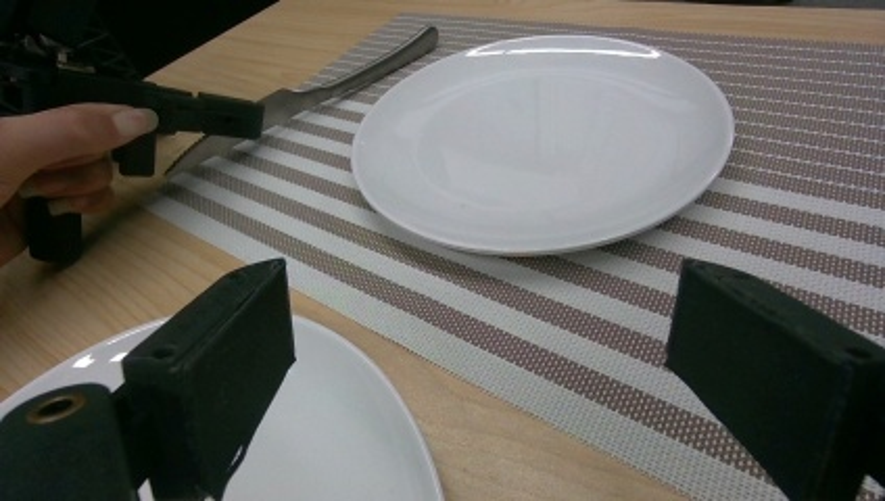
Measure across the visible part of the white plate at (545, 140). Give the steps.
True size: about 19.4 cm
Opposite edges: (353, 145), (731, 145)
Apparent size = 731 - 353 = 378 px
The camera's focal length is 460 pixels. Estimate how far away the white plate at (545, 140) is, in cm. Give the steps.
Distance from the camera = focal length * true size / apparent size = 460 * 19.4 / 378 = 23.6 cm
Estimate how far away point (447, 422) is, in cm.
16.5
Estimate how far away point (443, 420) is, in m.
0.166
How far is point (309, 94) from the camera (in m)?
0.331
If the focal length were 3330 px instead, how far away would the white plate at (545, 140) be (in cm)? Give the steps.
Distance from the camera = focal length * true size / apparent size = 3330 * 19.4 / 378 = 170.9 cm
